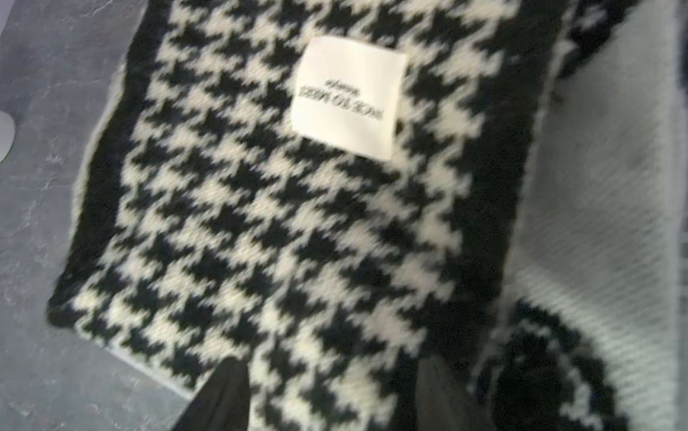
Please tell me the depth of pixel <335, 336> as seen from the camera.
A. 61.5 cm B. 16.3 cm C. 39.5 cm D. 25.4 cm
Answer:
B.
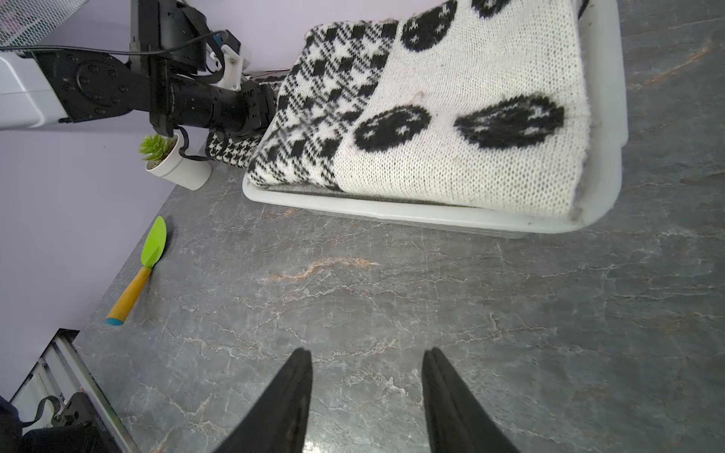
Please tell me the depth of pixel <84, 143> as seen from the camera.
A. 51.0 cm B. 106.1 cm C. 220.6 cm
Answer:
A.
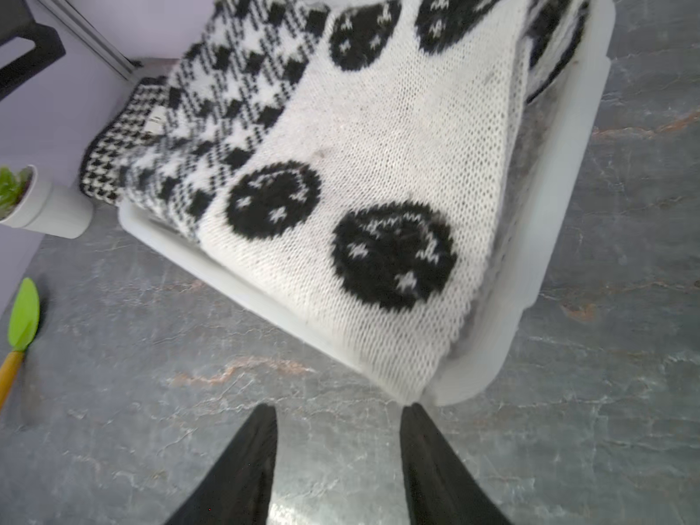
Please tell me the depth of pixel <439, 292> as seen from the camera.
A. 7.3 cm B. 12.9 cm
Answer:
B.
